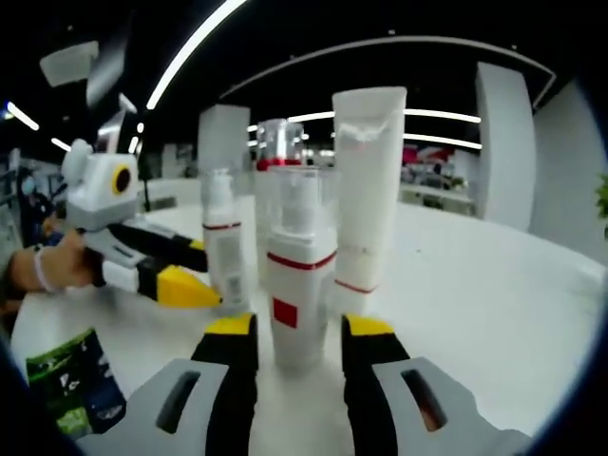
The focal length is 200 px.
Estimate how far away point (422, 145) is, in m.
3.802
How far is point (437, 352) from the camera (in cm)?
10.6
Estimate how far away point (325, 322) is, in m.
0.105
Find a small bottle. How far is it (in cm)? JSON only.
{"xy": [302, 242], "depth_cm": 8.1}
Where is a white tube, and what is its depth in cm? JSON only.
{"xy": [370, 119], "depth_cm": 11.8}
